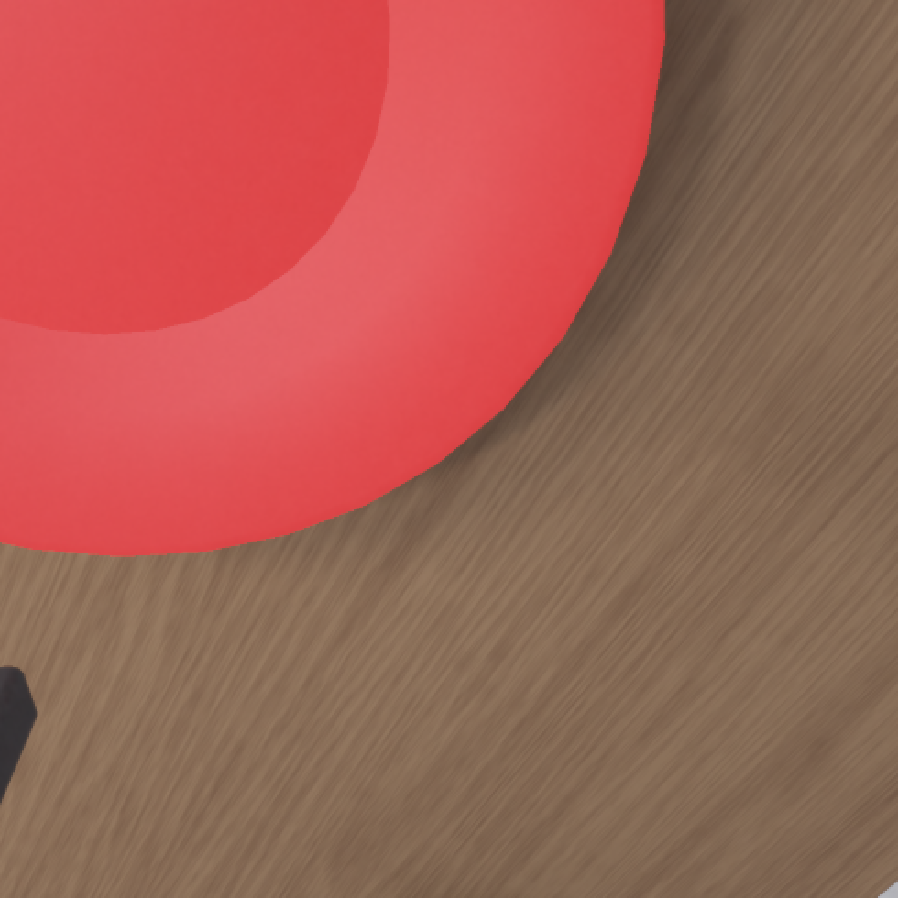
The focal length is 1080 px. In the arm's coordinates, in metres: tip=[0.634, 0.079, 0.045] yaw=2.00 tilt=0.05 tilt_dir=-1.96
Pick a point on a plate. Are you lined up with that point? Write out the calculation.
Plate: pixel (200, 200)
Going straight down, the gripper lands at: (495, 249)
Offset right in the picture ≈ -0.066 m
Offset up in the picture ≈ 0.007 m
Picture right, in the arm's axes = (cos(yaw), sin(yaw)) = (cos(2.00), sin(2.00)) = (-0.416, 0.909)
Picture up, in the arm's axes = (-sin(yaw), cos(yaw)) = (-0.909, -0.416)
Move = offset right · picture right + offset up · picture up = -0.066 · (-0.416, 0.909) + 0.007 · (-0.909, -0.416) = (0.021, -0.063) m
Goal = tip + move = (0.634, 0.079) + (0.021, -0.063) = (0.655, 0.016) m
Distance to move = √(0.021² + (-0.063)²) = 0.066 m
Lined up (within 0.02 m)? 0.066 ≥ 0.02, so no
